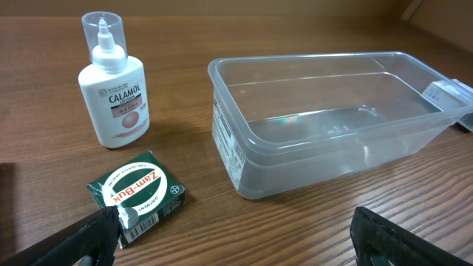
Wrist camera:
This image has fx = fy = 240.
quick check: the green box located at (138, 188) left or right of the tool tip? left
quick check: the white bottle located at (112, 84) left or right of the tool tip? left
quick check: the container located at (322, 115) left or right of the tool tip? right
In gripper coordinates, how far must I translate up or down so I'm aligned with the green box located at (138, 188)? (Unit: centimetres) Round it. 7 centimeters down
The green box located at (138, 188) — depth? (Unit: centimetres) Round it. approximately 22 centimeters
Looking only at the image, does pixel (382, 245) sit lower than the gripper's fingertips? yes
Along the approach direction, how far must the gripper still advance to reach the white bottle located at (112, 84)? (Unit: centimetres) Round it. approximately 14 centimeters
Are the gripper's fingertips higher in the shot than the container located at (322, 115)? no
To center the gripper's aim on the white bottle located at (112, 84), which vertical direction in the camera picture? up
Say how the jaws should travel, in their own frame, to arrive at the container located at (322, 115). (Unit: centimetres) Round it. 13 centimeters right, then 7 centimeters down, then 28 centimeters forward
